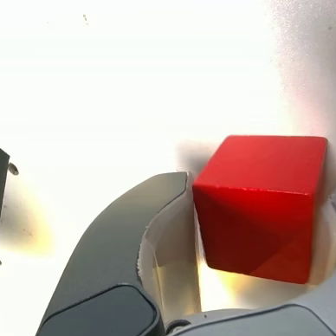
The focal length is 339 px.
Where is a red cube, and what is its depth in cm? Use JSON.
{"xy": [263, 208], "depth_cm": 10.7}
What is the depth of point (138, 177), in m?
0.18
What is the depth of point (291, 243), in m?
0.11
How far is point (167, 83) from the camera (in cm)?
14.1
